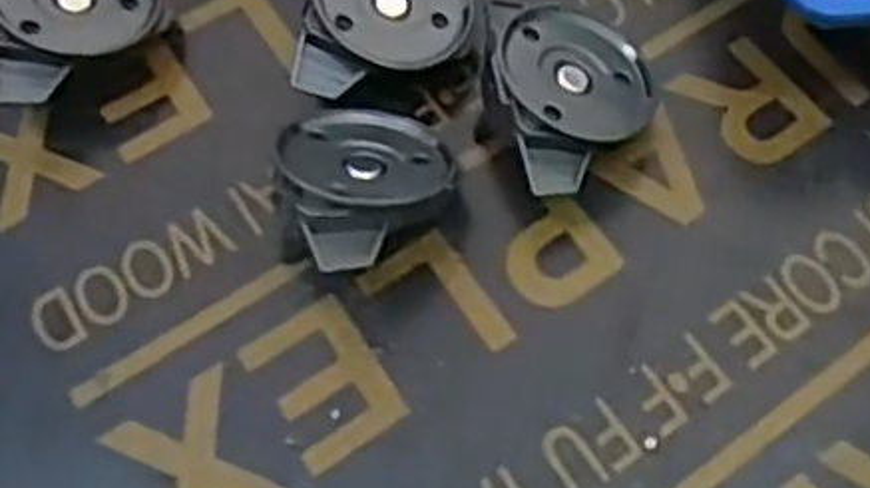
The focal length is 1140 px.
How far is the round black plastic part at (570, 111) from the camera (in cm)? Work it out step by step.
Edges: (559, 5), (559, 197)
Actual size ≈ 4.9 cm
Size in the image = 197 - 5 = 192 px
Distance from the camera = focal length · actual size / size in the image = 1140 · 4.9 / 192 = 29.1 cm
